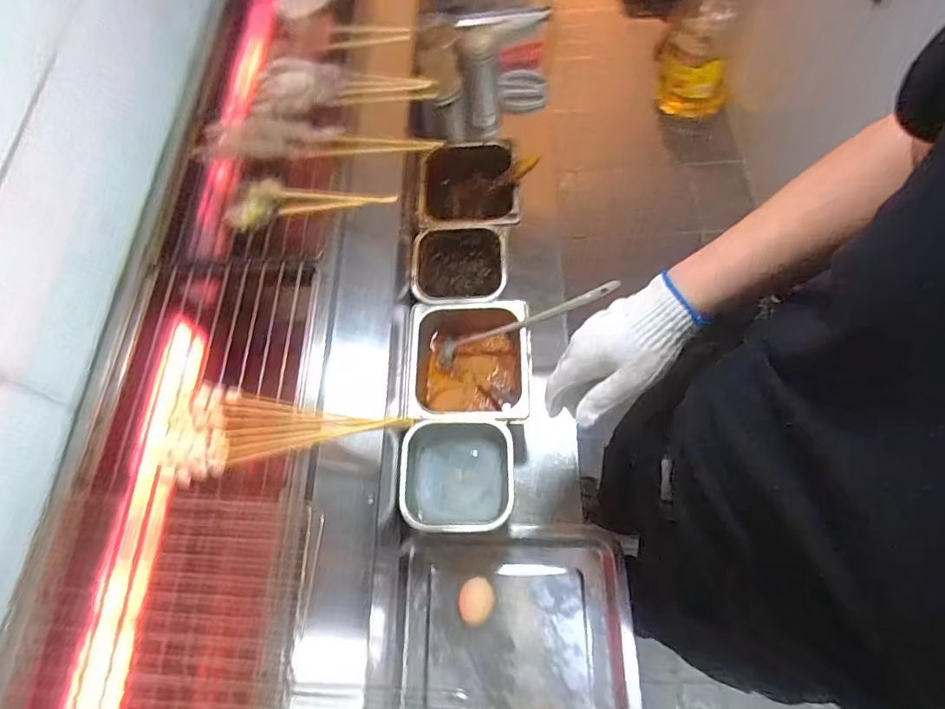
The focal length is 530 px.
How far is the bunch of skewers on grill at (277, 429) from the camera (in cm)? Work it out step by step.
Opposite edges: (173, 481), (414, 419)
Actual size ≈ 23.6 cm
Apparent size = √((414 - 173)² + (481 - 419)²) = 249 px
Depth = focal length · actual size / apparent size = 530 · 23.6 / 249 = 50.2 cm
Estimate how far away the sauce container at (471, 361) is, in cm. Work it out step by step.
Opposite edges: (406, 361), (531, 361)
Actual size ≈ 17.2 cm
Apparent size = 531 - 406 = 125 px
Depth = focal length · actual size / apparent size = 530 · 17.2 / 125 = 72.9 cm
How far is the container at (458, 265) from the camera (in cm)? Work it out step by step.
Opposite edges: (410, 267), (507, 267)
Actual size ≈ 14.4 cm
Apparent size = 507 - 410 = 97 px
Depth = focal length · actual size / apparent size = 530 · 14.4 / 97 = 78.7 cm
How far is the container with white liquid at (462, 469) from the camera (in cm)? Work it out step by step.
Opposite edges: (398, 478), (514, 478)
Actual size ≈ 14.5 cm
Apparent size = 514 - 398 = 116 px
Depth = focal length · actual size / apparent size = 530 · 14.5 / 116 = 66.2 cm
